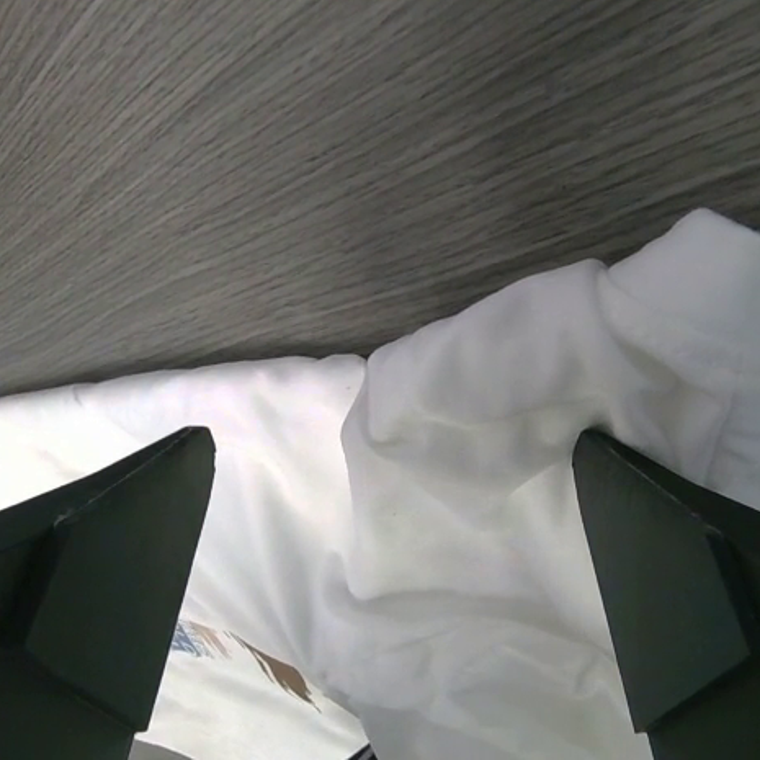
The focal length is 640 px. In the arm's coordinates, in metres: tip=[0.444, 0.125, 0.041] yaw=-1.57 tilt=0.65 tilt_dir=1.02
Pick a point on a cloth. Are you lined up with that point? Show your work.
Cloth: pixel (394, 548)
Going straight down, the gripper lands at: (424, 412)
Gap right in the image ≈ -0.009 m
Gap up in the image ≈ -0.053 m
Image right, in the arm's axes = (cos(yaw), sin(yaw)) = (cos(-1.57), sin(-1.57)) = (0.001, -1.000)
Image up, in the arm's axes = (-sin(yaw), cos(yaw)) = (1.000, 0.001)
Move = gap right · image right + gap up · image up = -0.009 · (0.001, -1.000) + (-0.053) · (1.000, 0.001) = (-0.053, 0.009) m
New position = tip + move = (0.444, 0.125) + (-0.053, 0.009) = (0.391, 0.134) m
Distance to move = √((-0.053)² + 0.009²) = 0.054 m
Lined up (within 0.02 m)? 0.054 ≥ 0.02, so no
